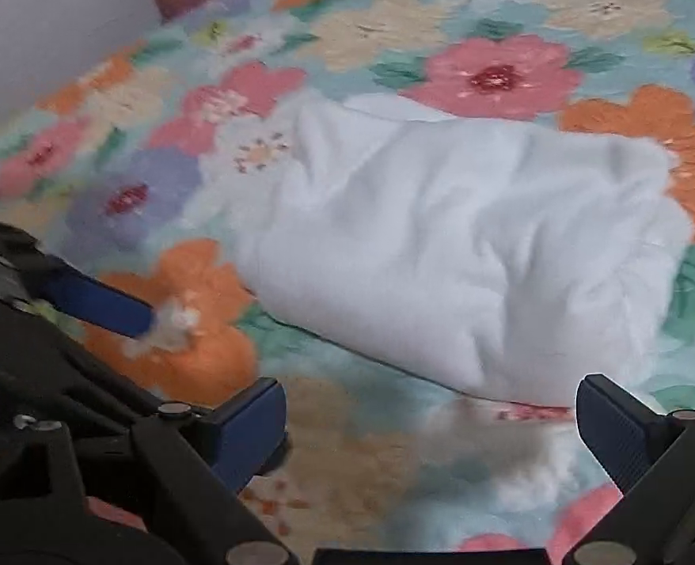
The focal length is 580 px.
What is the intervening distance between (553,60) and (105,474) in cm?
47.8

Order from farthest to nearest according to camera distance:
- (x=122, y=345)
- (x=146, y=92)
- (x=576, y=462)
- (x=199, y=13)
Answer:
1. (x=199, y=13)
2. (x=146, y=92)
3. (x=122, y=345)
4. (x=576, y=462)

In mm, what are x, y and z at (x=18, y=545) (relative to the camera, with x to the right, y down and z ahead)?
(-39, 31, 55)

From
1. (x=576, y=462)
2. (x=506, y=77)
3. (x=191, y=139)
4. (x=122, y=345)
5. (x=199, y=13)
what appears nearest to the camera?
(x=576, y=462)

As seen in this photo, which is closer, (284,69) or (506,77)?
(506,77)

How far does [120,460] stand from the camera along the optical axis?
0.085m

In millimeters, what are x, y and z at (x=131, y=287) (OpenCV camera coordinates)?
(-164, 5, 421)

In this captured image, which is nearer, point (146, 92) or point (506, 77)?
point (506, 77)

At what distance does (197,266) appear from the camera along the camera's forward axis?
1.352 feet

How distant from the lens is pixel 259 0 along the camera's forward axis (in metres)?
0.721

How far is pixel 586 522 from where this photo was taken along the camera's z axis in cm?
23.0

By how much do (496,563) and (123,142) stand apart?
60.6cm

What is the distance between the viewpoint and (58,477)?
0.234 ft

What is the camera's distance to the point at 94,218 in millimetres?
500

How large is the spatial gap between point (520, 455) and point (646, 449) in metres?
0.183

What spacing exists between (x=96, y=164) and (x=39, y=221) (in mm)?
86

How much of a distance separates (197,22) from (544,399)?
2.292ft

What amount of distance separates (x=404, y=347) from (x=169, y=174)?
12.02 inches

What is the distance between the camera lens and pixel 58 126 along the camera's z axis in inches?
26.34

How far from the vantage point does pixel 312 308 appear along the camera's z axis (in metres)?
0.333

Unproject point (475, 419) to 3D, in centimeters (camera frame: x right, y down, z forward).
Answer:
(6.2, 6.9, 28.0)

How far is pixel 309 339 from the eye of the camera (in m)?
0.342

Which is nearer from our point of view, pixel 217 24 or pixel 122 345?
pixel 122 345
